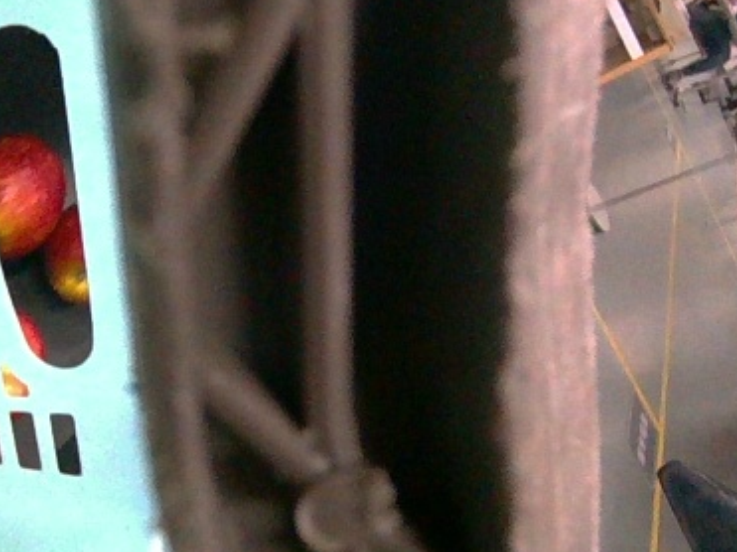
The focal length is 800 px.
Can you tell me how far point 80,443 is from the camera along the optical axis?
10.15 inches

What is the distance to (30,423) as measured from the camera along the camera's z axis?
0.873 ft

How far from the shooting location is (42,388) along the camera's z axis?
25.6 cm

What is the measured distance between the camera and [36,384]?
0.842ft

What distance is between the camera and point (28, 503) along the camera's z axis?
0.876 feet

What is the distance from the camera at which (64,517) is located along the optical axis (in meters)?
0.259

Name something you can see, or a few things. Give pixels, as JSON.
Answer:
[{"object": "handle", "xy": [344, 296]}]
